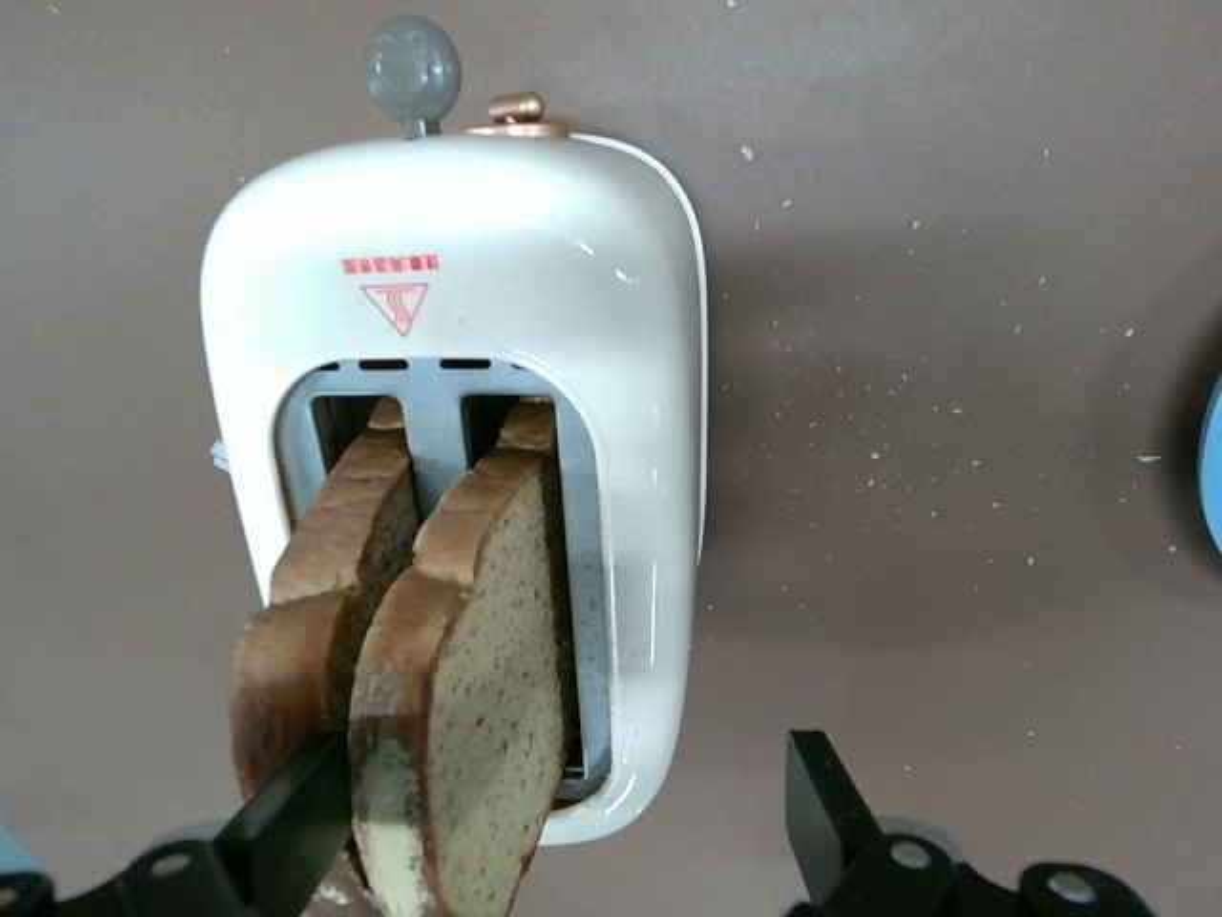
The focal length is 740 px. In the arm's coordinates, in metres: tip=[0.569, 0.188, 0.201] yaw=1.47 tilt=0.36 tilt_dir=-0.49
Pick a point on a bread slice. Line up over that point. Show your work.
Bread slice: pixel (461, 717)
Spot straight below the gripper: (602, 623)
Gap right in the image ≈ -0.023 m
Gap up in the image ≈ 0.011 m, ignoring height (the point only appears below the landing spot because of the viewpoint)
Image right, in the arm's axes = (cos(yaw), sin(yaw)) = (cos(1.47), sin(1.47)) = (0.101, 0.995)
Image up, in the arm's axes = (-sin(yaw), cos(yaw)) = (-0.995, 0.101)
Move = gap right × image right + gap up × image up = -0.023 × (0.101, 0.995) + 0.011 × (-0.995, 0.101) = (-0.013, -0.022) m
Goal = tip + move = (0.569, 0.188) + (-0.013, -0.022) = (0.556, 0.166) m
Length of the move = √((-0.013)² + (-0.022)²) = 0.026 m
Already lined up (within 0.02 m)? 0.026 ≥ 0.02, so no
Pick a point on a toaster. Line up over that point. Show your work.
Toaster: pixel (455, 276)
Spot straight below the gripper: (602, 623)
Gap right in the image ≈ -0.033 m
Gap up in the image ≈ 0.095 m
Image right, in the arm's axes = (cos(yaw), sin(yaw)) = (cos(1.47), sin(1.47)) = (0.101, 0.995)
Image up, in the arm's axes = (-sin(yaw), cos(yaw)) = (-0.995, 0.101)
Move = gap right × image right + gap up × image up = -0.033 × (0.101, 0.995) + 0.095 × (-0.995, 0.101) = (-0.098, -0.023) m
Goal = tip + move = (0.569, 0.188) + (-0.098, -0.023) = (0.471, 0.165) m
Length of the move = √((-0.098)² + (-0.023)²) = 0.101 m
Already lined up (within 0.02 m)? 0.101 ≥ 0.02, so no
